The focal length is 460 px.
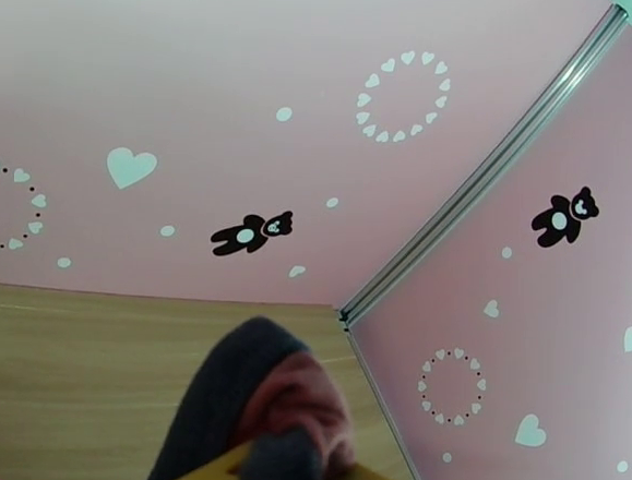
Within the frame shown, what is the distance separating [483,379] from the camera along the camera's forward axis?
0.858 meters

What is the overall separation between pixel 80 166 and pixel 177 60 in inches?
7.35

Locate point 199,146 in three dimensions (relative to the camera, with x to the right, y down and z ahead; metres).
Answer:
(-0.153, -0.124, 0.586)

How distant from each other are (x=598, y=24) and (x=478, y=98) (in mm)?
347

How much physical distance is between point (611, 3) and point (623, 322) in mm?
622

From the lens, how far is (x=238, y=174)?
2.144 ft

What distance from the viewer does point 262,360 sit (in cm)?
9.5

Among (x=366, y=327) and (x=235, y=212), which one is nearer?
(x=235, y=212)

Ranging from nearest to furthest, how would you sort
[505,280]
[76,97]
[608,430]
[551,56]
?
[76,97], [608,430], [551,56], [505,280]

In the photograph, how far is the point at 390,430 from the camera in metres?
0.904

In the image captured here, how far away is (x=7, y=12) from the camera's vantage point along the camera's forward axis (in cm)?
33.5

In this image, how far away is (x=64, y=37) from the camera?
391 millimetres

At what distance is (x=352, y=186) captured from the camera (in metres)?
0.781

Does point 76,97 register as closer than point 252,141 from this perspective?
Yes

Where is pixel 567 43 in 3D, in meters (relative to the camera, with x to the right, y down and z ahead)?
(0.494, -0.374, 0.716)

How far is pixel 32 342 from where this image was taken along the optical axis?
57.1 cm

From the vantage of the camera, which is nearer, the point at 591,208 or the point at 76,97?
the point at 76,97

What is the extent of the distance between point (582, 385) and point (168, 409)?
72.8cm

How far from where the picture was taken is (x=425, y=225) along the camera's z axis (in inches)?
38.56

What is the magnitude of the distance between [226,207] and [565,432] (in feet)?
2.440

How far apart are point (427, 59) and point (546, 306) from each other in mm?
503

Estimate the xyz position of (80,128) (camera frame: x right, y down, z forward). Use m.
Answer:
(-0.280, -0.134, 0.483)

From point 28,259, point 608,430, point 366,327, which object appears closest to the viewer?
point 28,259
